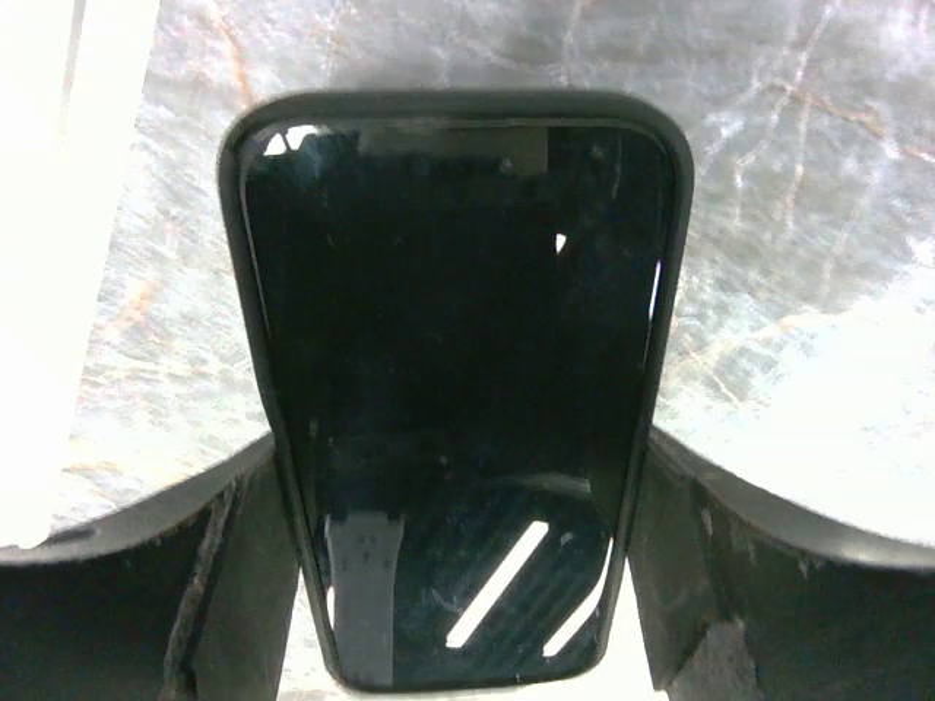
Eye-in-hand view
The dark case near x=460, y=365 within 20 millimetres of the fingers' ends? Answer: nope
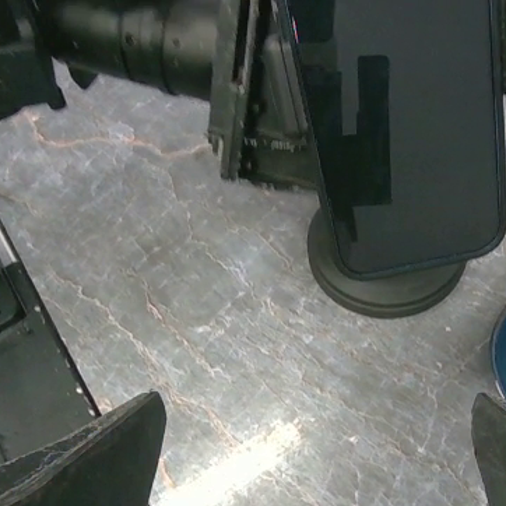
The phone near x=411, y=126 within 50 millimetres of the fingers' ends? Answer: nope
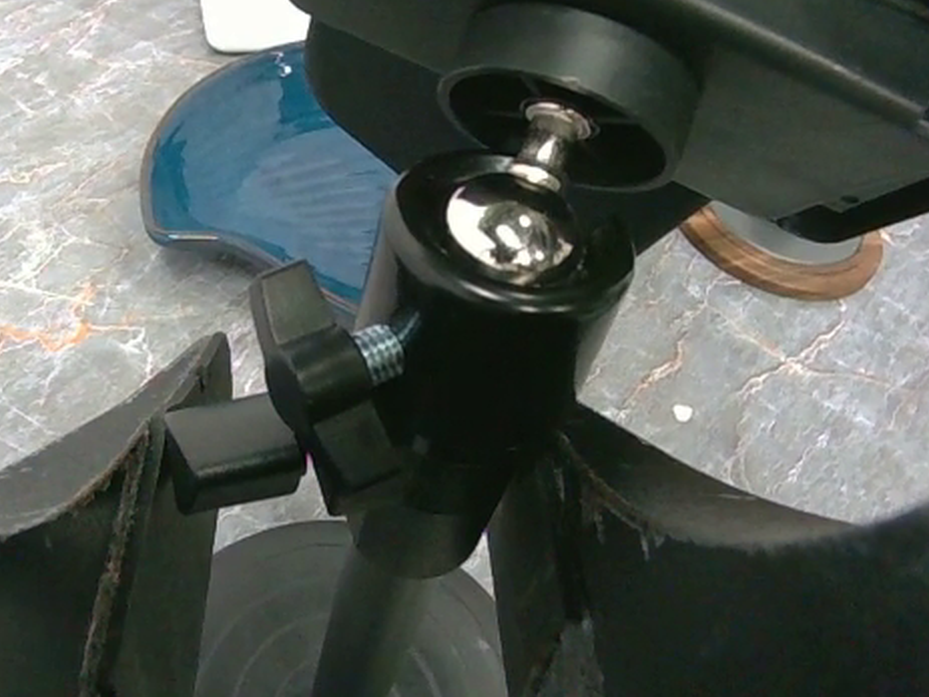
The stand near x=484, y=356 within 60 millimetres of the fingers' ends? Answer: nope
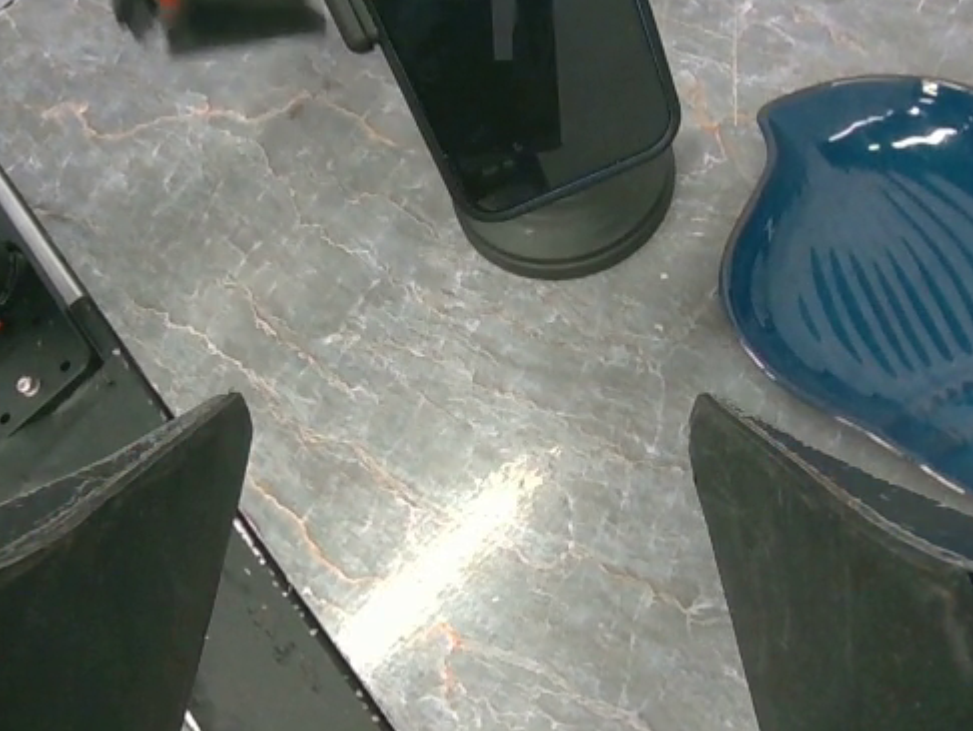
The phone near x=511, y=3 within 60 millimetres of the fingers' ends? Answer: nope
